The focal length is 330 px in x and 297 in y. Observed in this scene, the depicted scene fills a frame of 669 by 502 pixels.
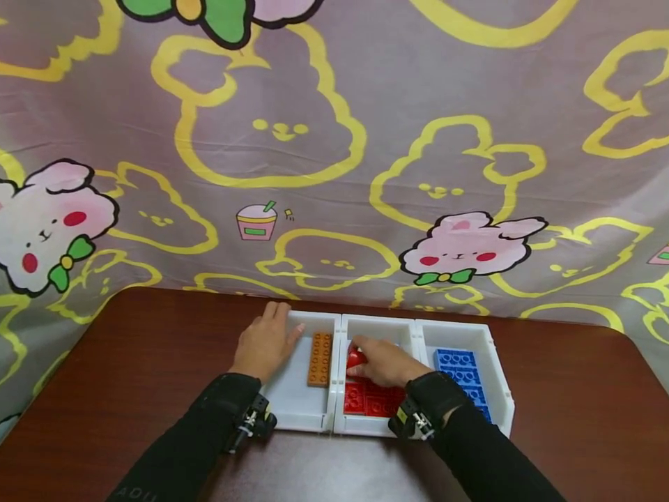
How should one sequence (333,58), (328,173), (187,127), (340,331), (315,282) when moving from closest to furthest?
(333,58)
(187,127)
(328,173)
(340,331)
(315,282)

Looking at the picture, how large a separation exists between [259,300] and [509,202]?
48.7cm

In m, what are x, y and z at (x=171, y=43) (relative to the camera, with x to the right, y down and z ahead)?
(-0.140, -0.197, 0.286)

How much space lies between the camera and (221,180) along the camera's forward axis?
401 millimetres

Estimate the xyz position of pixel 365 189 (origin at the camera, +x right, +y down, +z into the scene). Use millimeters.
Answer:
(38, -85, 414)

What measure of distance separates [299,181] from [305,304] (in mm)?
330

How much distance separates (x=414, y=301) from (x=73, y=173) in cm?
57.3

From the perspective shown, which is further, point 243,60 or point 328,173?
point 328,173

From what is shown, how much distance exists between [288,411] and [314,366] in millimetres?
86

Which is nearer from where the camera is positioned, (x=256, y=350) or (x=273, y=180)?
(x=273, y=180)

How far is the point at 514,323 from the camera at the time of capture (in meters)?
0.654

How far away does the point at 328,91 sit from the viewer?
1.029 feet

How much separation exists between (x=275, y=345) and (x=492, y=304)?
1.315ft

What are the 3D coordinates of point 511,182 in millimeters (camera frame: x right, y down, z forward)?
(215, -92, 403)

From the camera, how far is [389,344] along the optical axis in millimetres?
479

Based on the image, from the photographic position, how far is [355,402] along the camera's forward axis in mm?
500

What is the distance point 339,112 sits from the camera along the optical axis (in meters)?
0.330

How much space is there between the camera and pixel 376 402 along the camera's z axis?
0.500 metres

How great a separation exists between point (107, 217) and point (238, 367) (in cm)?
32.4

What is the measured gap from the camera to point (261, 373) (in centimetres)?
42.6

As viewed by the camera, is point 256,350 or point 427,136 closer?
point 427,136

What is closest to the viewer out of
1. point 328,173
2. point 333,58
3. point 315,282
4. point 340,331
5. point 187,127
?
point 333,58

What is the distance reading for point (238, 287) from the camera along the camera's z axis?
645 mm
